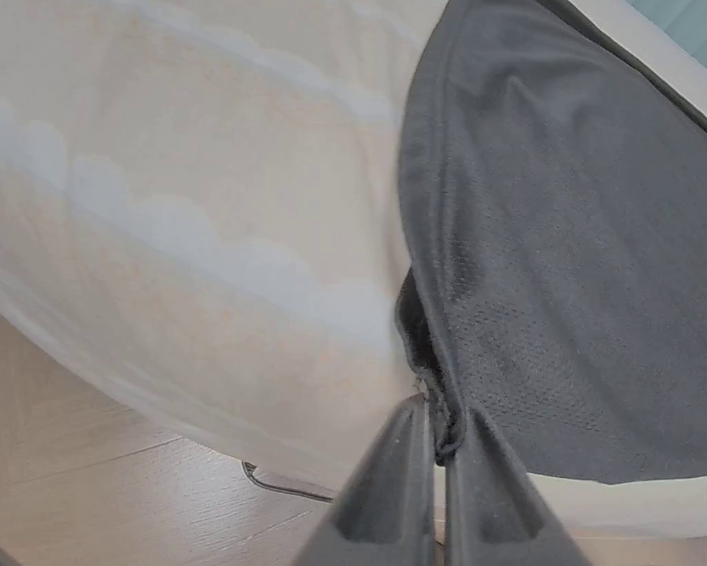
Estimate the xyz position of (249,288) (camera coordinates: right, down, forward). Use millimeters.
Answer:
(-28, 2, 98)

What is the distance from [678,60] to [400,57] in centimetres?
89.9

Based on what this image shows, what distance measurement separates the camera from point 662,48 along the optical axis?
495 mm

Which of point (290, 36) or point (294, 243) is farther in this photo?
point (290, 36)

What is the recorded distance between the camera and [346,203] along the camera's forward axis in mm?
109

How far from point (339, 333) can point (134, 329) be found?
0.065 meters

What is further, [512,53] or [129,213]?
[512,53]

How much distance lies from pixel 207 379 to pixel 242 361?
0.018 m

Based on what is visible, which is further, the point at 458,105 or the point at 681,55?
the point at 681,55

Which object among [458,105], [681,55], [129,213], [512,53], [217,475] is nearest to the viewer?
[129,213]

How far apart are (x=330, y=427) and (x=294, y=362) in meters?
0.025

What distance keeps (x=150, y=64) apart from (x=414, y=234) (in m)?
0.111

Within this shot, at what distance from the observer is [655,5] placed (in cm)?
88.3

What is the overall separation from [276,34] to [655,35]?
1032 mm

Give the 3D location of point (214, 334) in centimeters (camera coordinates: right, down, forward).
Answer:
(-3.9, 1.5, 10.1)

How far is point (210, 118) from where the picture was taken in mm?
108

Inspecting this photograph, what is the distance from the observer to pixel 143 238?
0.097 meters

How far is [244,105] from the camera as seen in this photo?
11.3 centimetres

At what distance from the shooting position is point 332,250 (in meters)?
0.103

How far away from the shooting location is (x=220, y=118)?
0.359ft

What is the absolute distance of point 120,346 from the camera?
0.118 meters

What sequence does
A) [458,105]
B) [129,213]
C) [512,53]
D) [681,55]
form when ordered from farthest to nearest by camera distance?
[681,55] → [512,53] → [458,105] → [129,213]

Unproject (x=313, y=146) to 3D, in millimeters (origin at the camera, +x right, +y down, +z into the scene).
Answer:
(-14, -44, 114)
